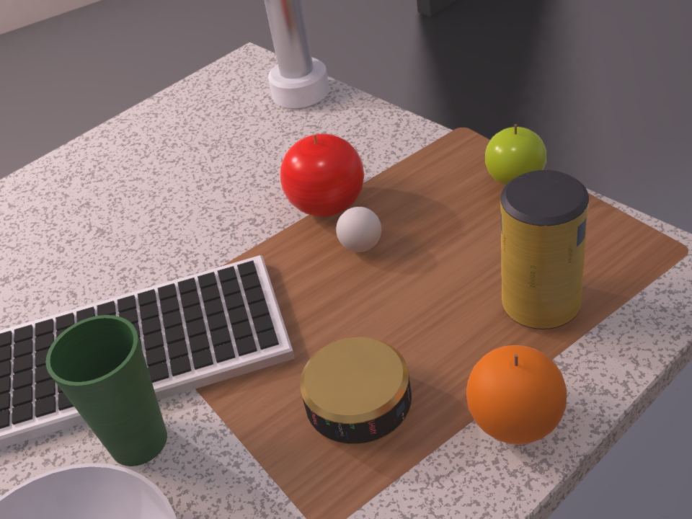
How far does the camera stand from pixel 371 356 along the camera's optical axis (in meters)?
0.663

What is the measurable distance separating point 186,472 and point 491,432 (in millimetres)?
235

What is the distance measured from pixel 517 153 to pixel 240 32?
1.925 m

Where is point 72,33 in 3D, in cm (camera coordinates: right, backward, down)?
(-88.4, -273.1, -73.0)

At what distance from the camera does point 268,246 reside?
0.832 meters

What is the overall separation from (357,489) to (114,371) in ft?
0.637

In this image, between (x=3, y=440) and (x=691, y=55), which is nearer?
(x=3, y=440)

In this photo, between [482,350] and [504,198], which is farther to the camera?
[482,350]

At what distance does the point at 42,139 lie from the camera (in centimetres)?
227.2

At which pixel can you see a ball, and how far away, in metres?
(358,229), 0.777 metres

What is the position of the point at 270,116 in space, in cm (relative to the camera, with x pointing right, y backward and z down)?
(-9.0, -100.7, -17.0)

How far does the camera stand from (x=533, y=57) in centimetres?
224.6

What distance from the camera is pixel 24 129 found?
91.50 inches

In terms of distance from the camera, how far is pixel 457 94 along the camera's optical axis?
85.08 inches

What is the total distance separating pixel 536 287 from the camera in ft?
2.195

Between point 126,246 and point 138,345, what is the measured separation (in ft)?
0.919

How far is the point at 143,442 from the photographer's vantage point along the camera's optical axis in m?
0.643

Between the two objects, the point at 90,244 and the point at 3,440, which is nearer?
the point at 3,440
